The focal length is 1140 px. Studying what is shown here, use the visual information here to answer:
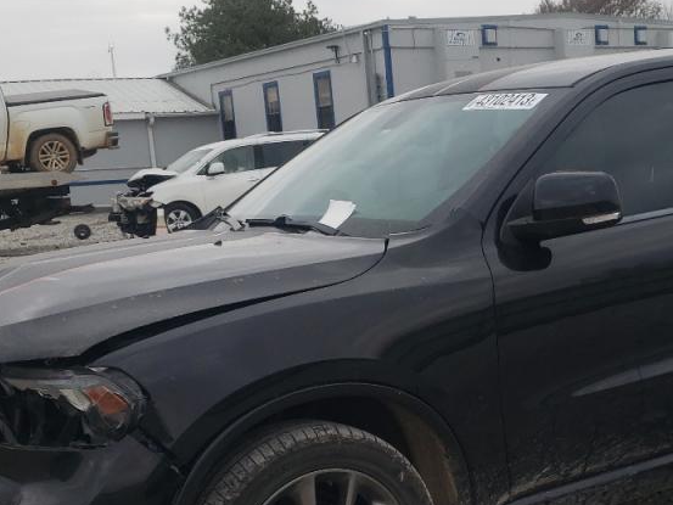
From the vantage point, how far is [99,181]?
3469cm

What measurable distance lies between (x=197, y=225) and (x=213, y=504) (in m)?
1.84

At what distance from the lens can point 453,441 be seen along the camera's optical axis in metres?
3.35

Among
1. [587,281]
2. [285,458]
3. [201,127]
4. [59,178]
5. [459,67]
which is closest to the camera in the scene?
[285,458]

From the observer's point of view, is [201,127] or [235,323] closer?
[235,323]

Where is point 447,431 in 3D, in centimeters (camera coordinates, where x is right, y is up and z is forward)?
(32, -53, 334)

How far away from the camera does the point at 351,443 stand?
3119 millimetres

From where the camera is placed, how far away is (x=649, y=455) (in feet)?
12.3

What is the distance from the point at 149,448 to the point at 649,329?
170cm

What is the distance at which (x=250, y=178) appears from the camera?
19065 millimetres

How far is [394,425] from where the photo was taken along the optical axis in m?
3.46

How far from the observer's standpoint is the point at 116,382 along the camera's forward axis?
2.94 m

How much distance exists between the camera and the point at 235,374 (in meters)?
3.02

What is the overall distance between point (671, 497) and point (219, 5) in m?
56.0

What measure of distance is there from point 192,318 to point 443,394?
0.76 m

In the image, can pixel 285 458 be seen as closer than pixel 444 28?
Yes

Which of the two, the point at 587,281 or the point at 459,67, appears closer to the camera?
the point at 587,281

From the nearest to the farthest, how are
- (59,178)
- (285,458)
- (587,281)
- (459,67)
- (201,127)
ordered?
(285,458), (587,281), (59,178), (459,67), (201,127)

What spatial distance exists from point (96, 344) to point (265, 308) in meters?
0.45

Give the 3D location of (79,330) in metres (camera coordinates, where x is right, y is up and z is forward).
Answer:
(-0.65, -0.20, 3.03)

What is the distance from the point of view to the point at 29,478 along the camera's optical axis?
9.72ft

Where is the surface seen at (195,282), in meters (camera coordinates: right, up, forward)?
(-0.38, -0.09, 3.23)

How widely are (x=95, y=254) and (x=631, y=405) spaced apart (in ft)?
5.90
